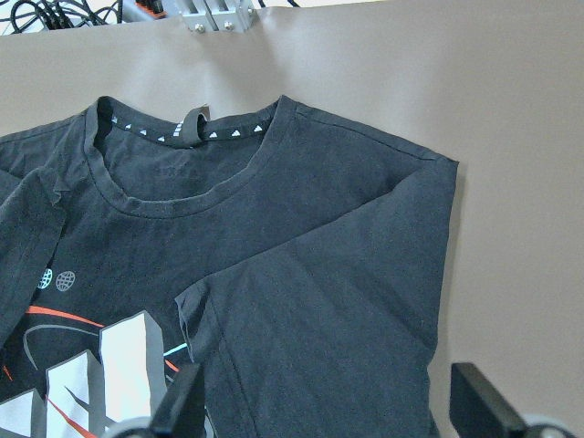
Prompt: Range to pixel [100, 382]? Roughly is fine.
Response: 305mm

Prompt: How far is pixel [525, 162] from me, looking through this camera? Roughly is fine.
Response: 295mm

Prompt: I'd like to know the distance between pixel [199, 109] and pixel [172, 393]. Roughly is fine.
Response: 311mm

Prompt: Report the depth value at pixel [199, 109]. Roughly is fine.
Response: 386mm

